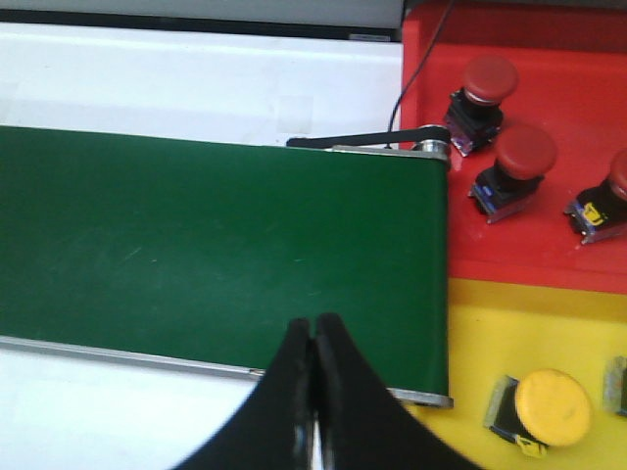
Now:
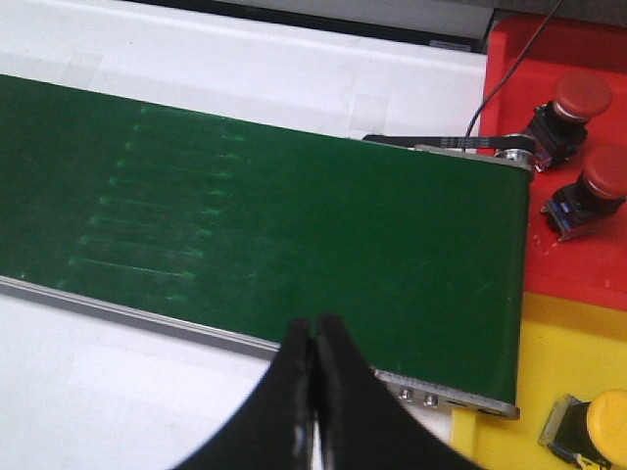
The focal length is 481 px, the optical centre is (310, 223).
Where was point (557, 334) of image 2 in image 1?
[493, 315]
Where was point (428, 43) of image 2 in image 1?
[347, 37]
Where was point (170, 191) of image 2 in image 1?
[88, 222]
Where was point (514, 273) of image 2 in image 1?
[438, 264]
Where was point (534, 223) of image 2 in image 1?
[463, 208]
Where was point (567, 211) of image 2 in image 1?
[490, 194]
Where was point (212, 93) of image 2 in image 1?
[133, 111]
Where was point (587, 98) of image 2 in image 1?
[495, 81]
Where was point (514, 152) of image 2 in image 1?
[430, 143]
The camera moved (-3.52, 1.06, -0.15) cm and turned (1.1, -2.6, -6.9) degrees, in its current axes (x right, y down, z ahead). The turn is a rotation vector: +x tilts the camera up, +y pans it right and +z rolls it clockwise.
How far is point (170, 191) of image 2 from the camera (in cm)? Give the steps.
Match in image 1: (88, 222)
Lens distortion: small
Corrected for the turn = (88, 222) rotated by (-1.1, 2.6, 6.9) degrees = (115, 206)
Parallax in x = 115 - 170 = -55 px
Pixels from centre = 115 - 310 = -195 px
Depth = (focal length * move right - pixels from centre * move ahead) / parallax = (481 * (-3.52) - (-195) * (-0.15)) / (-55) = (-1693.12 - 29.25) / (-55) = -1722.37 / (-55) = 31.3 cm
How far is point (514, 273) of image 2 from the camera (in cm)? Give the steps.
Match in image 1: (438, 264)
Lens distortion: small
Corrected for the turn = (438, 264) rotated by (-1.1, 2.6, 6.9) degrees = (455, 291)
Parallax in x = 455 - 514 = -59 px
Pixels from centre = 455 - 310 = 145 px
Depth = (focal length * move right - pixels from centre * move ahead) / parallax = (481 * (-3.52) - 145 * (-0.15)) / (-59) = (-1693.12 - (-21.75)) / (-59) = -1671.37 / (-59) = 28.3 cm
